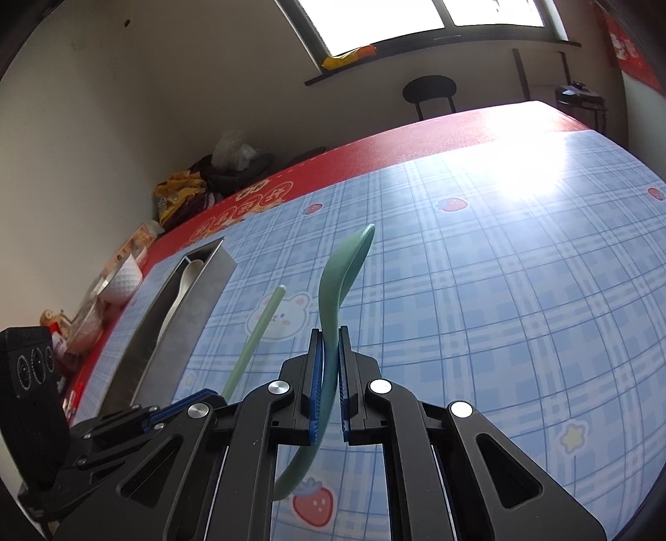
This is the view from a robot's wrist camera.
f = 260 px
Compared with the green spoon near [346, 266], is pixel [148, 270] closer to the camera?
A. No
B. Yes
A
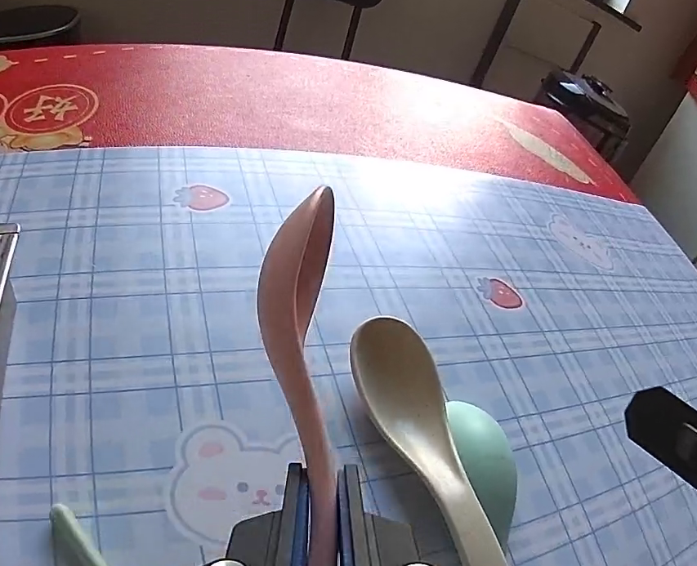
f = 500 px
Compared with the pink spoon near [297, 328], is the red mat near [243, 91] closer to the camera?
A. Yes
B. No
B
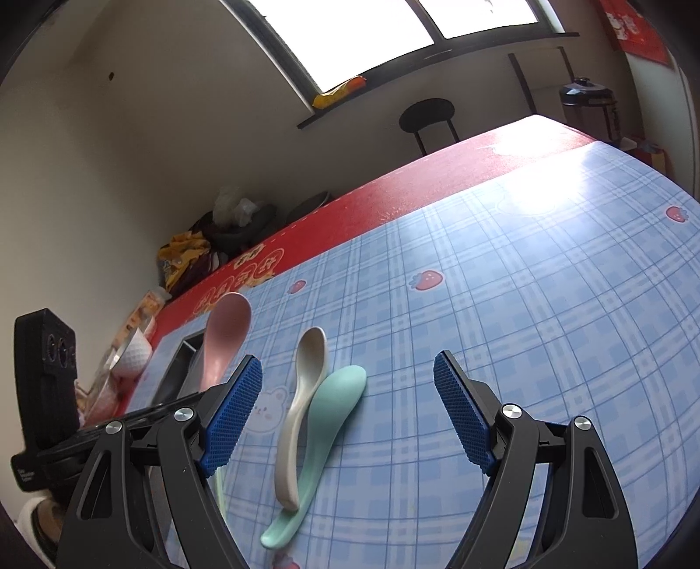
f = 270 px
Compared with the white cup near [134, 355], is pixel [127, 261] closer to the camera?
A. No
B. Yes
A
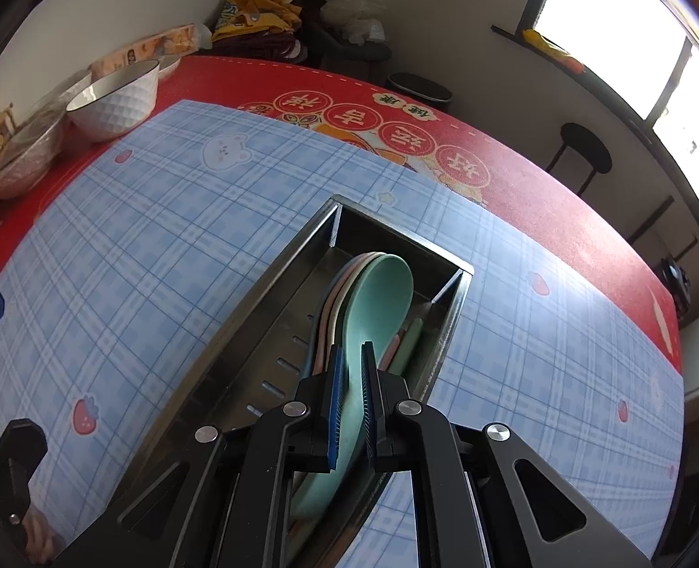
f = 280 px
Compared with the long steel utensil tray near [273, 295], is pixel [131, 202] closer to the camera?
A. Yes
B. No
B
